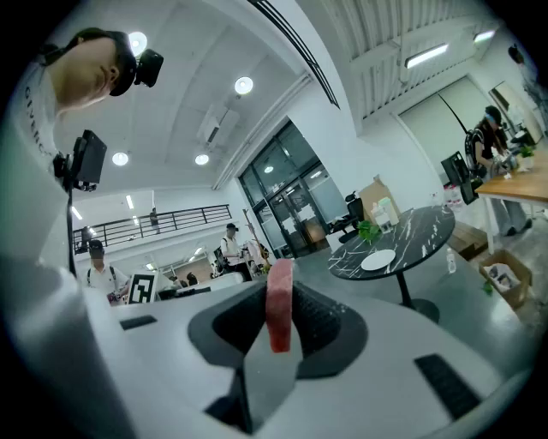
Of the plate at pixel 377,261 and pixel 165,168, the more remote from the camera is pixel 165,168.
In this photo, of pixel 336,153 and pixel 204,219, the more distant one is pixel 204,219.
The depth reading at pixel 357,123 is 2.2 m.
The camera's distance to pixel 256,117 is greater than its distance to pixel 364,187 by 1.2 m.
